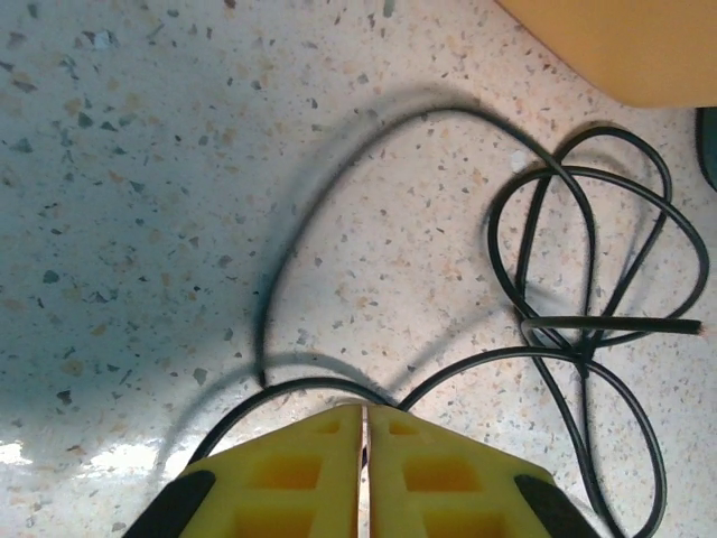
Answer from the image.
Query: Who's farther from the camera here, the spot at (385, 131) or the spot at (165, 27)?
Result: spot at (385, 131)
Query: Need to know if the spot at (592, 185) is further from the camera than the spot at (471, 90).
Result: Yes
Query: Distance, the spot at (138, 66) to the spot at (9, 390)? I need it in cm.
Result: 7.1
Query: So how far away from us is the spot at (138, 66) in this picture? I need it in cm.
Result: 8.9
